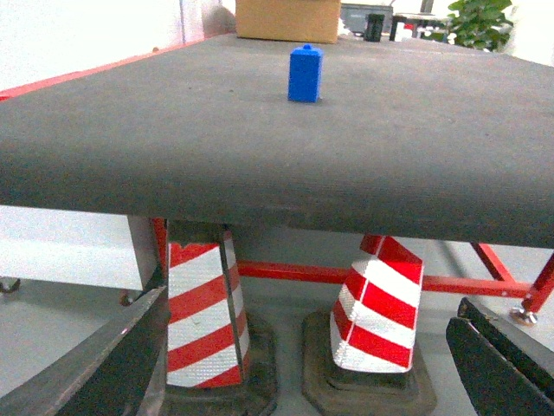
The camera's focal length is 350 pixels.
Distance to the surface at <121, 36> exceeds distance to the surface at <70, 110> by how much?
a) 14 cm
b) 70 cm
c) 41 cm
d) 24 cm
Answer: c
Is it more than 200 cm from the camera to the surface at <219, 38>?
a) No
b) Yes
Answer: a
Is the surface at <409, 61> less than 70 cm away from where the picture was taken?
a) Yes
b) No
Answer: b
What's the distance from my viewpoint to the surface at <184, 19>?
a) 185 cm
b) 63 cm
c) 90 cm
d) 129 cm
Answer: d
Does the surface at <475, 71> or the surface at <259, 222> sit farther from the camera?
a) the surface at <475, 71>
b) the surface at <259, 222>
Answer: a
